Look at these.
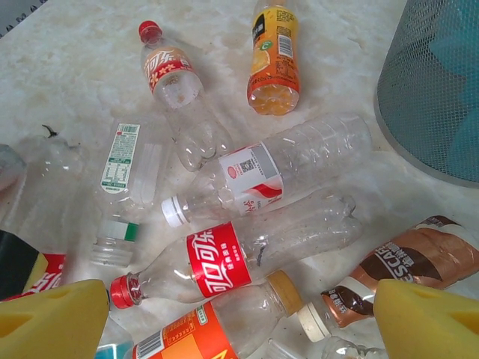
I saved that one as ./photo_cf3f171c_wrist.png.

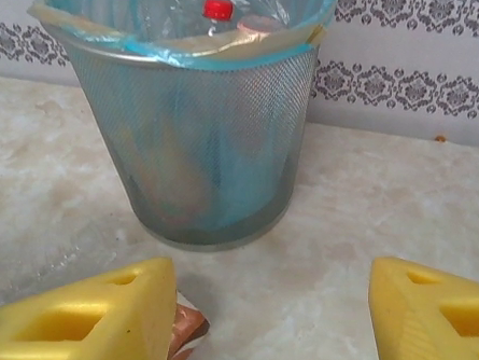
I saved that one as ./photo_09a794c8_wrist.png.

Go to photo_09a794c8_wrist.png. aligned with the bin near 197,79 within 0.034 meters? no
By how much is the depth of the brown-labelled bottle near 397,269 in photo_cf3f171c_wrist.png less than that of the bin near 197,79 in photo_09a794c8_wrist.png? 0.061 meters
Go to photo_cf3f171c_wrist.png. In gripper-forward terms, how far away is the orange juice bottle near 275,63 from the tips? about 0.295 meters
